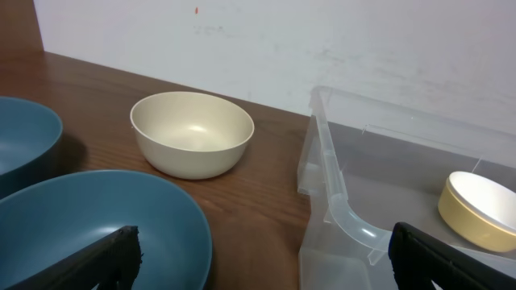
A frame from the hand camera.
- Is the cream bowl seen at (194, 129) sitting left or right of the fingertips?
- left
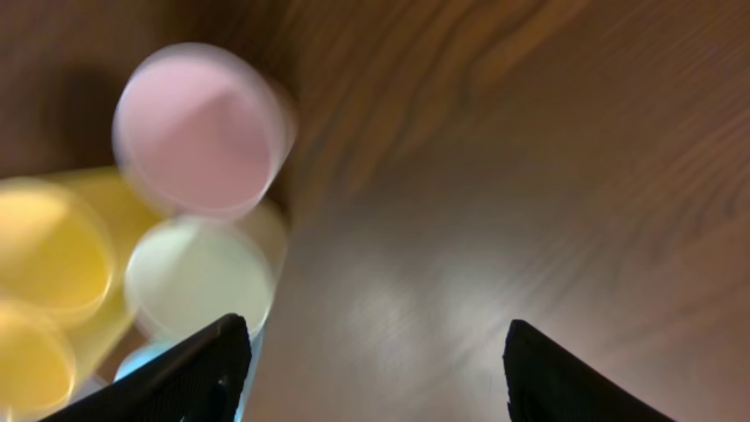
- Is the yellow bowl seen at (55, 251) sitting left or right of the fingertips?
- left
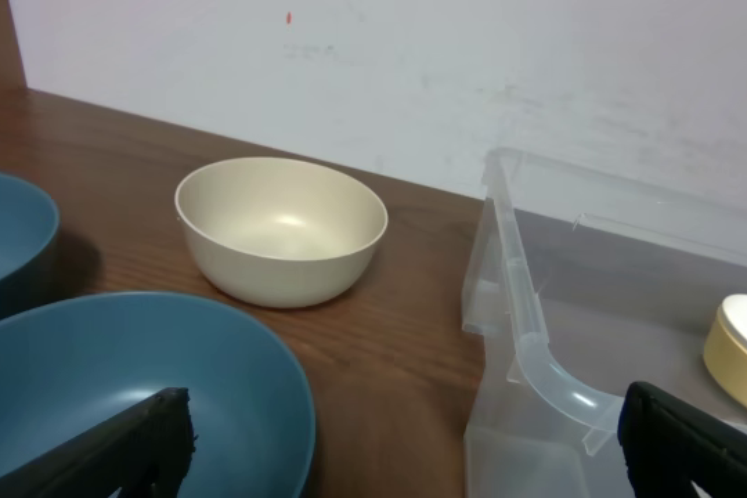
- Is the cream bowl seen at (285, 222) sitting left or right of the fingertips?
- left
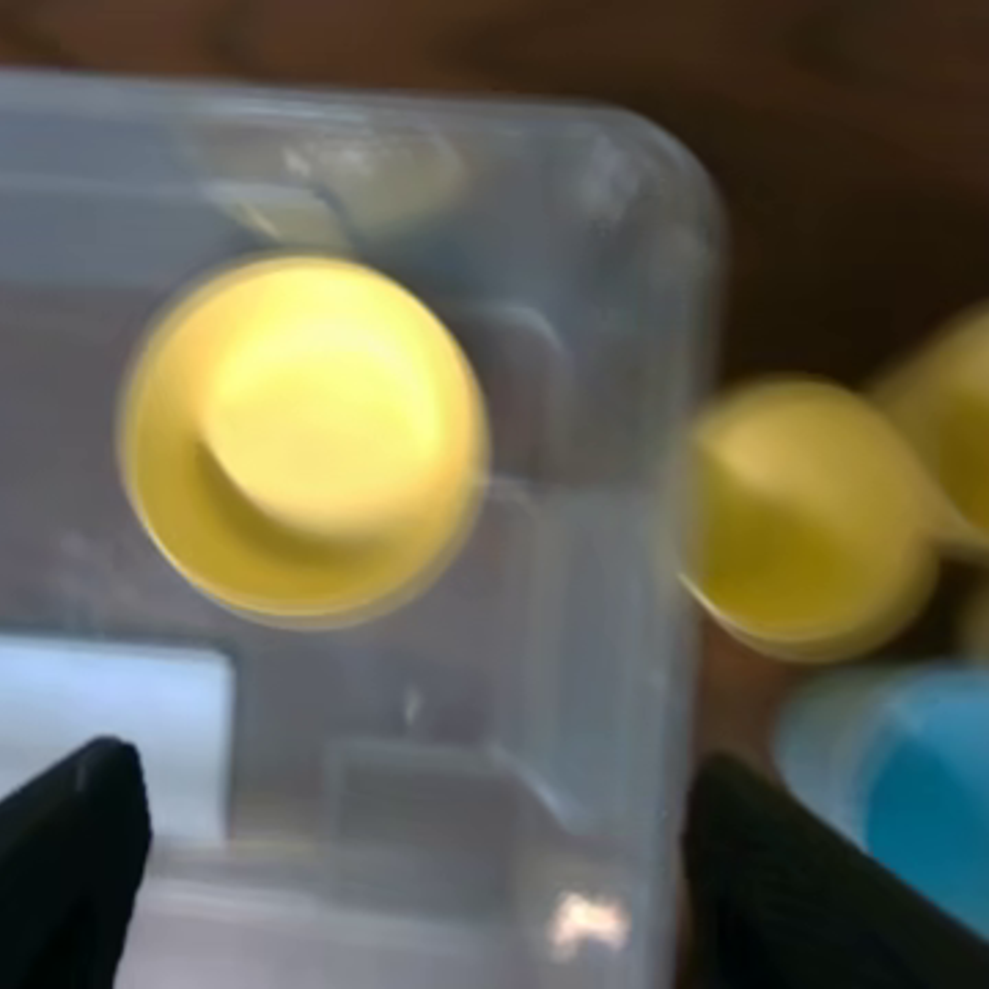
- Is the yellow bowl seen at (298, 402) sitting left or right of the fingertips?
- left
